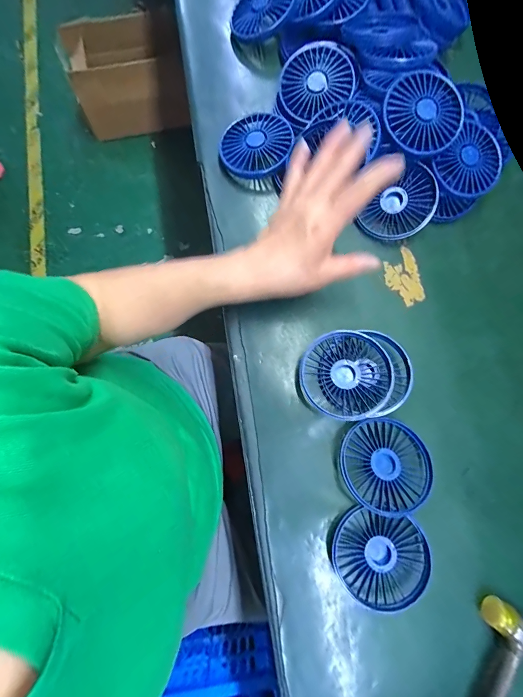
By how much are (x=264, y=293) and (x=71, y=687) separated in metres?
0.28

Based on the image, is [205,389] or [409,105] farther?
[205,389]

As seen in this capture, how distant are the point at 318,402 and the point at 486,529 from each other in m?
0.22

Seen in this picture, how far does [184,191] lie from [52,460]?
113.6 centimetres

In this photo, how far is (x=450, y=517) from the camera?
0.33 metres

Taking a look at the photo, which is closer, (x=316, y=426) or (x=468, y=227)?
(x=316, y=426)

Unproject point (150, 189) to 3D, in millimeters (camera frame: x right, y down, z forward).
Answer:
(-406, -581, 1142)

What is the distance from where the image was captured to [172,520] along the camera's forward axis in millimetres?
258

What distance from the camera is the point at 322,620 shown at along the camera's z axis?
287 mm

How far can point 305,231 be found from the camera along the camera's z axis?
0.855 ft

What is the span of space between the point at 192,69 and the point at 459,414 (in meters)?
0.53

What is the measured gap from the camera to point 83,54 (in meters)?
1.04

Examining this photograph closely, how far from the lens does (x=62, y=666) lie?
6.17 inches

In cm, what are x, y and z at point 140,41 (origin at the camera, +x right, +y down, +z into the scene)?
(-40.6, -102.8, 104.4)

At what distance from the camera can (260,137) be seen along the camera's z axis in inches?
14.14

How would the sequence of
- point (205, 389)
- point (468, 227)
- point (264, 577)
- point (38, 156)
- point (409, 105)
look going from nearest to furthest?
point (264, 577) < point (409, 105) < point (468, 227) < point (205, 389) < point (38, 156)

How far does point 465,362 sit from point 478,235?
0.505 feet

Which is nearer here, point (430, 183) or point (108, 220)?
point (430, 183)

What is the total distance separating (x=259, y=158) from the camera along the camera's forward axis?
1.188ft

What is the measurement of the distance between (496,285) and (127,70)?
48.79 inches

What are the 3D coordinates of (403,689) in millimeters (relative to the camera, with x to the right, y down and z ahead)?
(129, 309, 283)

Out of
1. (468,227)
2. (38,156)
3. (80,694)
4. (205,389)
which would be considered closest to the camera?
(80,694)

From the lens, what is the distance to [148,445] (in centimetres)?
26.2
